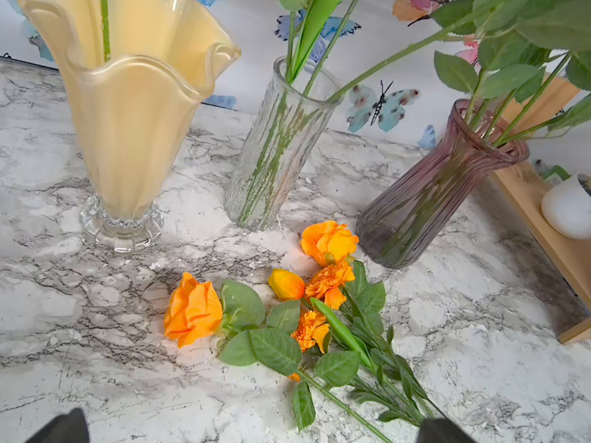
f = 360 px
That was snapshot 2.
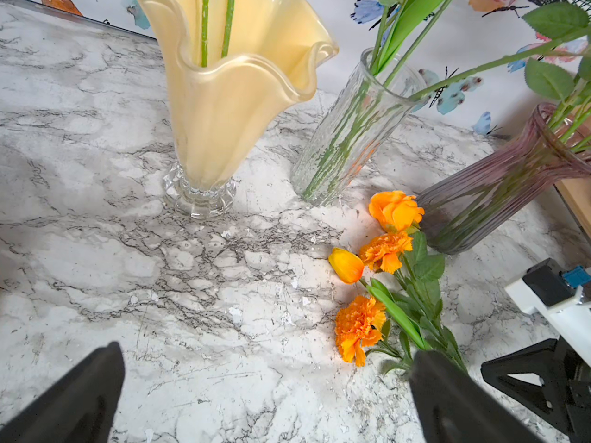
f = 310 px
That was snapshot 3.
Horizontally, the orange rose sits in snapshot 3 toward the right.
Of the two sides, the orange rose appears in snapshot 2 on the left.
